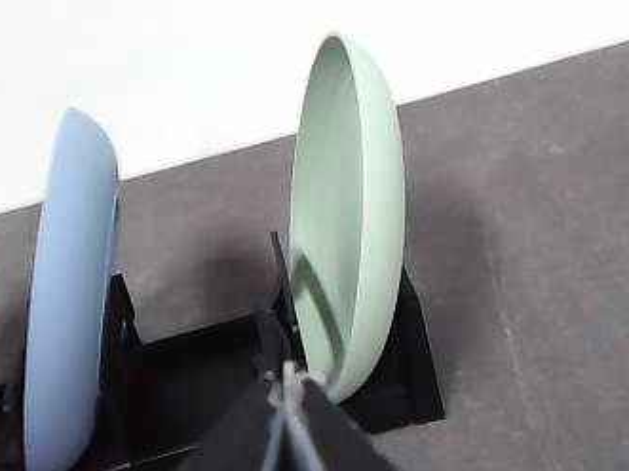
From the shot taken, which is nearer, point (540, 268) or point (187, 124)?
point (540, 268)

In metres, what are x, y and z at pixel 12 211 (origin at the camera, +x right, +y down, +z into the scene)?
(-0.285, -0.022, 0.802)

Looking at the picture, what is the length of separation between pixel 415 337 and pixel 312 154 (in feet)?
0.499

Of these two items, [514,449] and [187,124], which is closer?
[514,449]

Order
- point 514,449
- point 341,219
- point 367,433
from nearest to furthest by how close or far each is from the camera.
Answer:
1. point 514,449
2. point 367,433
3. point 341,219

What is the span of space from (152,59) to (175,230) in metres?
0.166

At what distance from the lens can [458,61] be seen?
805 mm

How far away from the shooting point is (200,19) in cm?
74.8

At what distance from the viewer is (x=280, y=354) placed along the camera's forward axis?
49.9 cm

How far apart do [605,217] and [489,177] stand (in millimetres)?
105

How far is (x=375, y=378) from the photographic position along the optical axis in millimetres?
454

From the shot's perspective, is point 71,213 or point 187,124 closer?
point 71,213

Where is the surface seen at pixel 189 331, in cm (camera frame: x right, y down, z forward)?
(-8.0, 6.1, 54.2)

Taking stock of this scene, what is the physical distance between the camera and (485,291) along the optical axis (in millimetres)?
541

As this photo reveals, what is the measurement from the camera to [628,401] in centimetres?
43.9

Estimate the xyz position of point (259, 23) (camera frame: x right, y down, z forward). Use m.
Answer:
(-0.049, -0.189, 0.758)

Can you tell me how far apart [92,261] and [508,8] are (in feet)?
1.755

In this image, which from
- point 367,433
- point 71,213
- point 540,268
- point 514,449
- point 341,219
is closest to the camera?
point 71,213

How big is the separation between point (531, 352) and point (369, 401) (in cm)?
10.1

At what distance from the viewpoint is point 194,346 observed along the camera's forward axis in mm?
542

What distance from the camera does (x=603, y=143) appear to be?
66.5cm

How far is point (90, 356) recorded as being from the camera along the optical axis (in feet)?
1.286

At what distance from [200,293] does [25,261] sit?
0.189 meters
